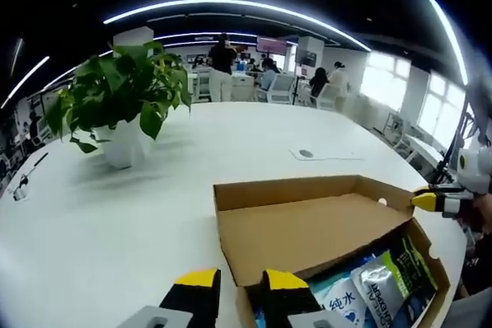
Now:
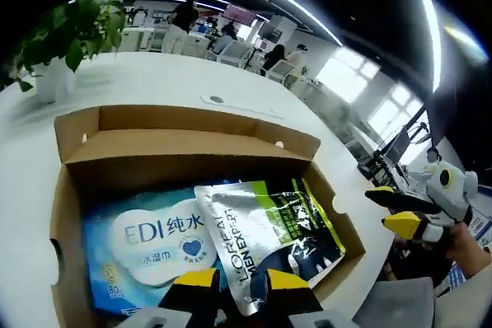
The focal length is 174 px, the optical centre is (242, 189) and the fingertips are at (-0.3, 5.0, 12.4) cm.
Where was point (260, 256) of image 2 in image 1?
[394, 312]
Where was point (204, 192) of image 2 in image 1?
[357, 275]
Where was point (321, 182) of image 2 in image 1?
[420, 235]
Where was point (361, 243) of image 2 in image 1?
[447, 278]
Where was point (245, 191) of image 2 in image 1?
[380, 265]
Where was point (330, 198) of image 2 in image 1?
[427, 247]
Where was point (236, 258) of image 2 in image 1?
[381, 318]
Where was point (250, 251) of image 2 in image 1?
[388, 311]
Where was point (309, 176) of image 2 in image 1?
[411, 231]
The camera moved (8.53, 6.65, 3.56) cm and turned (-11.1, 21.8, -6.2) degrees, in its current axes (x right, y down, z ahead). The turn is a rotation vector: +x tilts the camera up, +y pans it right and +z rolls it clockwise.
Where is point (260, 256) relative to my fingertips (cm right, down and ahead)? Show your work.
In image 1: (394, 312)
Lens distortion: too large to triangulate
Depth by eye: about 13.7 cm
Right of the camera: about 1.5 cm
Down from the camera: about 5.6 cm
From the fingertips = (right, down, depth) - fingertips = (1.5, 5.6, 13.7) - (-0.3, 5.0, 12.4) = (1.8, 0.6, 1.3) cm
Between the fingers? maybe
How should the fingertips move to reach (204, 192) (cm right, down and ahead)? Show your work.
In image 1: (357, 275)
Lens distortion: too large to triangulate
Depth by eye: about 15.6 cm
Right of the camera = (x - centre x) * depth / focal length = (204 - 242) * 15.6 / 174 = -3.4 cm
Down from the camera = (y - centre y) * depth / focal length = (192 - 189) * 15.6 / 174 = 0.3 cm
From the fingertips = (right, down, depth) - fingertips = (-3.4, 0.3, 15.6) - (-0.3, 5.0, 12.4) = (-3.1, -4.7, 3.2) cm
Between the fingers? no
